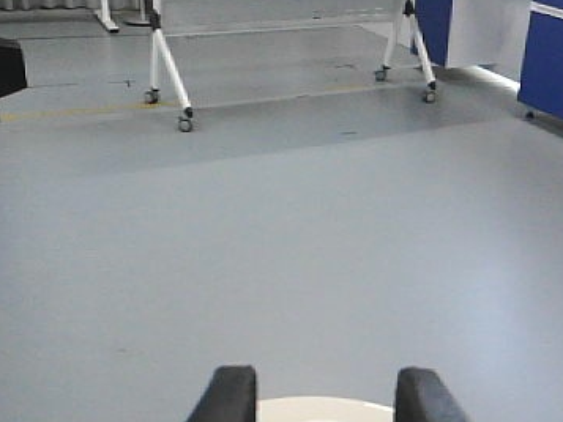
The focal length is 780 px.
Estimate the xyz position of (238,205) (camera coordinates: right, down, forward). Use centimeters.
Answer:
(-14.8, -2.0, 272.5)

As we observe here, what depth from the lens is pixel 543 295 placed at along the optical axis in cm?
218.4

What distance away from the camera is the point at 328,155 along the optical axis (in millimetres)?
3212

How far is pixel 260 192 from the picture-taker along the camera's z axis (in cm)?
283.3

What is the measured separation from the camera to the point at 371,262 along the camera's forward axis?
235.4cm

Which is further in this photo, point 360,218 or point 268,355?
point 360,218

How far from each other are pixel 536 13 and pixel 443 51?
29.50 inches

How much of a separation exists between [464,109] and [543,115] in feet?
1.25

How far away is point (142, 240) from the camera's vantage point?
8.058 feet

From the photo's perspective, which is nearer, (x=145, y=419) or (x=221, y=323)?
(x=145, y=419)

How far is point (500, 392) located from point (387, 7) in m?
2.67

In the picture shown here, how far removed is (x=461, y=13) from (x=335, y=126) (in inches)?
42.50

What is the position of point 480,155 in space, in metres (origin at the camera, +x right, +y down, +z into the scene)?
(0.830, -0.236, 3.251)

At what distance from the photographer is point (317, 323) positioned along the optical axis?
2.03 meters

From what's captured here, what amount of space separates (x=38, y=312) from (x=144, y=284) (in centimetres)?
28.9

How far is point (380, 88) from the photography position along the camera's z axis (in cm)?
418.4

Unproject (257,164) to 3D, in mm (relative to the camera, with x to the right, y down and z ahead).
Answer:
(-93, -183, 3081)

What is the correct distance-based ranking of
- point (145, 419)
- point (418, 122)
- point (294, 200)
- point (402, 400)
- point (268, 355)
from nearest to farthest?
point (402, 400), point (145, 419), point (268, 355), point (294, 200), point (418, 122)

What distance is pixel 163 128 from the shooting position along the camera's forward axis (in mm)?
3493

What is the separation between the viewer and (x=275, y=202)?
9.011 feet

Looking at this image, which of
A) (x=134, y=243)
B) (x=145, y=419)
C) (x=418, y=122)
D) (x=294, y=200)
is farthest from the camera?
(x=418, y=122)

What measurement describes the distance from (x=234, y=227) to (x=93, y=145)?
98.6 centimetres

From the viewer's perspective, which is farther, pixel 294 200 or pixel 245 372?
pixel 294 200
